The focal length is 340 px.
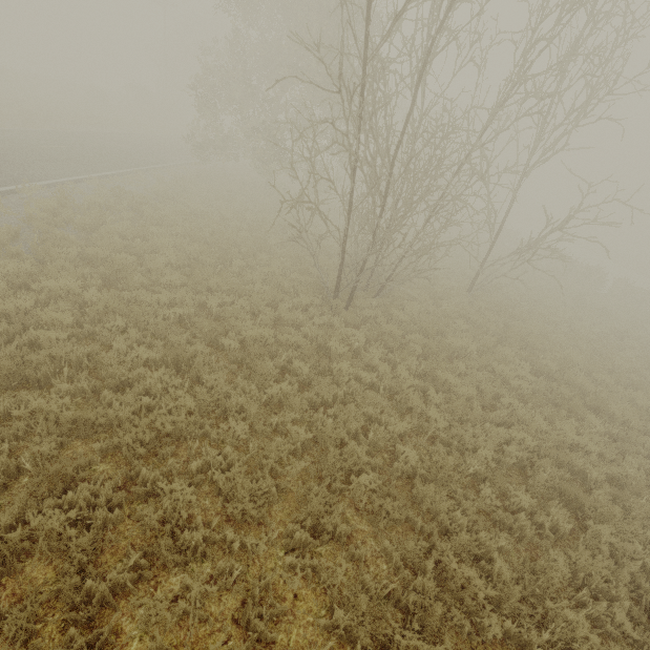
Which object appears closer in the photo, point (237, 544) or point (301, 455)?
point (237, 544)

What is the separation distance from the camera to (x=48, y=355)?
18.6ft

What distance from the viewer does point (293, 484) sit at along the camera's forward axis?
5424mm

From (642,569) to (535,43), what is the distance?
37.6 ft

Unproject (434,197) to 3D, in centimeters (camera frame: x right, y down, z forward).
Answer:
(1006, -1167, 3092)

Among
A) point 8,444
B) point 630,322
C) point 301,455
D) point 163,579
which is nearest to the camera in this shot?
point 163,579

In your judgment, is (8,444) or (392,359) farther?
(392,359)

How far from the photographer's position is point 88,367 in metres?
6.38

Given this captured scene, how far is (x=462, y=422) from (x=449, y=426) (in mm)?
410

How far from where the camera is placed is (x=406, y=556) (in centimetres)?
480

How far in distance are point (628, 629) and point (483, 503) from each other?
2168 millimetres

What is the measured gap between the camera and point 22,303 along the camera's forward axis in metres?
6.53

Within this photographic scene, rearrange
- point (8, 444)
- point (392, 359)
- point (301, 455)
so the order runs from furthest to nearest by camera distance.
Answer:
1. point (392, 359)
2. point (301, 455)
3. point (8, 444)

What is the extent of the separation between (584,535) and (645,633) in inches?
49.9

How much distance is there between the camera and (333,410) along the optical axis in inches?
243

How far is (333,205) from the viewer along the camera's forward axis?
24945mm

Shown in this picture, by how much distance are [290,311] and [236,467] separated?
17.2ft

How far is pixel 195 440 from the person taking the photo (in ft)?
18.5

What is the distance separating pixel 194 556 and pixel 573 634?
4876 millimetres

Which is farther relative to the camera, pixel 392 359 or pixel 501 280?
pixel 501 280

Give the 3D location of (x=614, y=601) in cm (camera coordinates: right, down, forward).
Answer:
(437, 417, 500)

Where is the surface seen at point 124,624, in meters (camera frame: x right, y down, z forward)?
(-2.12, 3.16, 3.54)
